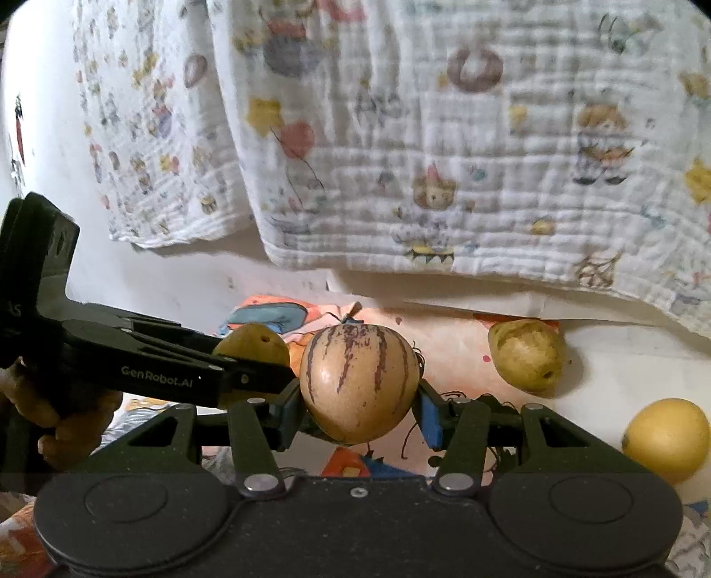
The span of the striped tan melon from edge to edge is 4 centimetres.
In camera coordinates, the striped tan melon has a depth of 11 centimetres.
